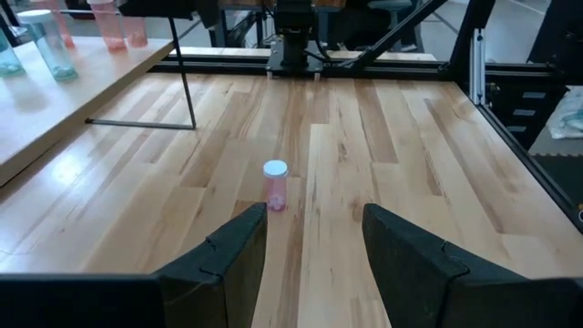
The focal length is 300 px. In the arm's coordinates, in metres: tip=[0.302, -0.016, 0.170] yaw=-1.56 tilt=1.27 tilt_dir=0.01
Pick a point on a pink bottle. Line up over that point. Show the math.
Pink bottle: pixel (274, 167)
Where the gripper would land: below the picture
Offset right in the picture: about -0.031 m
Offset up in the picture: about 0.185 m
Picture right, in the arm's axes = (cos(yaw), sin(yaw)) = (cos(-1.56), sin(-1.56)) = (0.011, -1.000)
Picture up, in the arm's axes = (-sin(yaw), cos(yaw)) = (1.000, 0.011)
Move = offset right * picture right + offset up * picture up = -0.031 * (0.011, -1.000) + 0.185 * (1.000, 0.011) = (0.185, 0.033) m
Target = tip + move = (0.302, -0.016) + (0.185, 0.033) = (0.487, 0.017) m
Distance to move = sqrt(0.185^2 + 0.033^2) = 0.188 m
Lined up before moving (within 0.02 m)? 0.188 >= 0.02, so no
